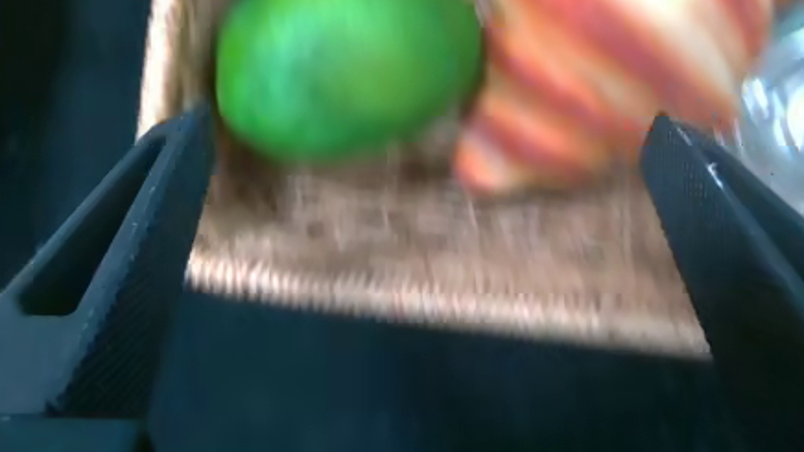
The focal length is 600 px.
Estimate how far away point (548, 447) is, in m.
0.233
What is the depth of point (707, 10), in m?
0.151
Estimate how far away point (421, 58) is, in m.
0.163
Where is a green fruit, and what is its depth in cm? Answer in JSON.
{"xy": [353, 34], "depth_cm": 15.8}
